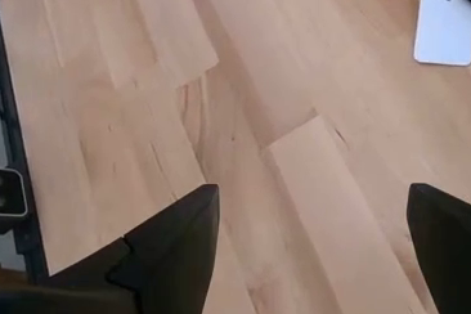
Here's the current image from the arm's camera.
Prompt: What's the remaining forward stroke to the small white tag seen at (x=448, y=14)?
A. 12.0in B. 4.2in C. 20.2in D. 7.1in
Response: D. 7.1in

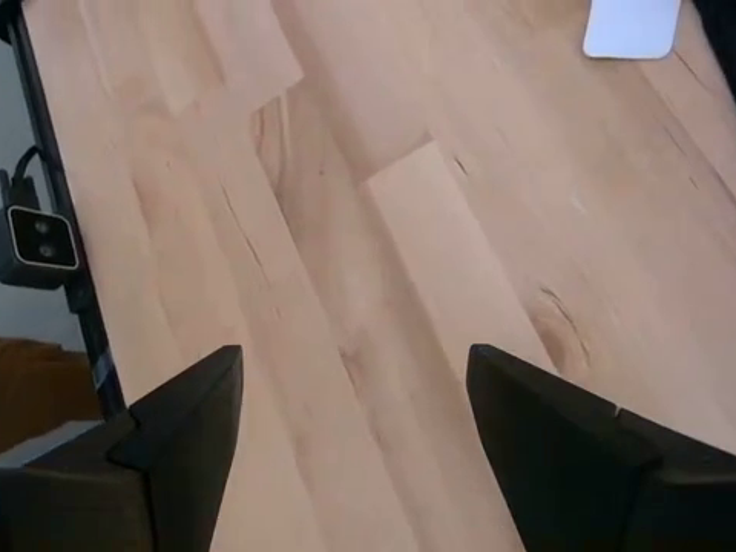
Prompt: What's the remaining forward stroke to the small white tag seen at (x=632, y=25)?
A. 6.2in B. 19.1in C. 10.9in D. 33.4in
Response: A. 6.2in

